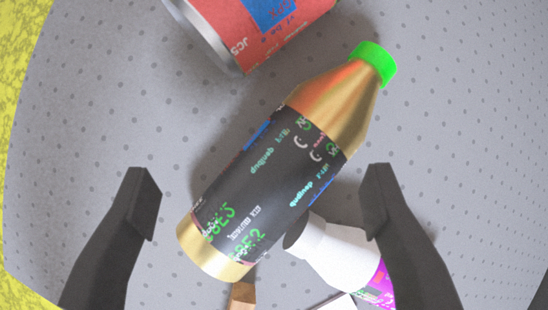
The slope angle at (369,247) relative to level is 47 deg.
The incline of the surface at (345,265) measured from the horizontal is 19 deg.
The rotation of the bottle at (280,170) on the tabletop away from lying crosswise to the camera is 49 deg.
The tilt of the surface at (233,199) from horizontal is 29 deg.
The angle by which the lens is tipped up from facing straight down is 7 deg.
